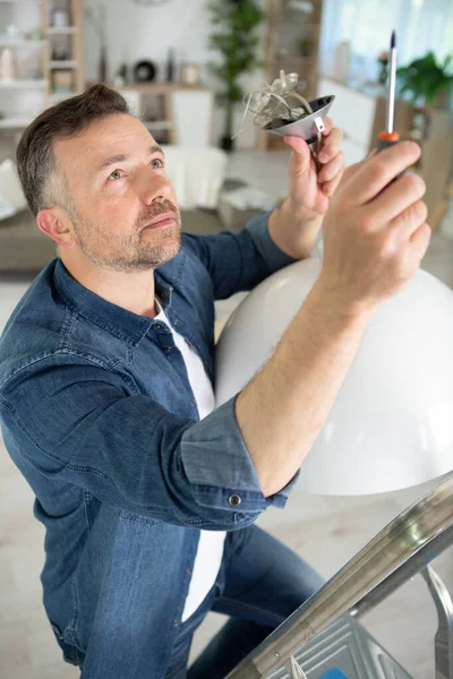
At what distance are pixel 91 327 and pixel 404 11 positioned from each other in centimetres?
628

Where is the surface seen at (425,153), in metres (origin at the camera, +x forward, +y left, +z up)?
(5.22, -1.51, 1.42)

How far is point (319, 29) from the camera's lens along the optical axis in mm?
7543

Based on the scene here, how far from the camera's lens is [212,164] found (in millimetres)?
4793

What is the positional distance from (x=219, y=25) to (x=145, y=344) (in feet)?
23.2

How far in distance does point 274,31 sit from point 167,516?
24.6 feet

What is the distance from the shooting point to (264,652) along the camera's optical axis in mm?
1022

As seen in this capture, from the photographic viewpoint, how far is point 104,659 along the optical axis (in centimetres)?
113

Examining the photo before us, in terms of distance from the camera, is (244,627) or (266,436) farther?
(244,627)

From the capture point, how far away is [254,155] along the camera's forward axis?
301 inches

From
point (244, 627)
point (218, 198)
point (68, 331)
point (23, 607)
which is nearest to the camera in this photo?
point (68, 331)

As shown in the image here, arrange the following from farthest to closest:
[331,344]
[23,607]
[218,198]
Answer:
[218,198] → [23,607] → [331,344]

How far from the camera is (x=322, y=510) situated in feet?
8.70

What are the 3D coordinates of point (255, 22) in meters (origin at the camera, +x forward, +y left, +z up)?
(6.95, -0.29, 3.23)

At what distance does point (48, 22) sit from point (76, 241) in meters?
5.91

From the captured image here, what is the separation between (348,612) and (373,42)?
6.40 meters

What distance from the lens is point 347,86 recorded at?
259 inches

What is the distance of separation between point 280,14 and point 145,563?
7.44m

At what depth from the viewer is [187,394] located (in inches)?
44.7

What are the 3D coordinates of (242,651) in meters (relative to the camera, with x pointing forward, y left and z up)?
(1.57, -0.04, -0.71)

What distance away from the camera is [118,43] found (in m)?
7.04

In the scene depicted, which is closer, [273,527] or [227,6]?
[273,527]

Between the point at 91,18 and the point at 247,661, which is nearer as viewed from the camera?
the point at 247,661
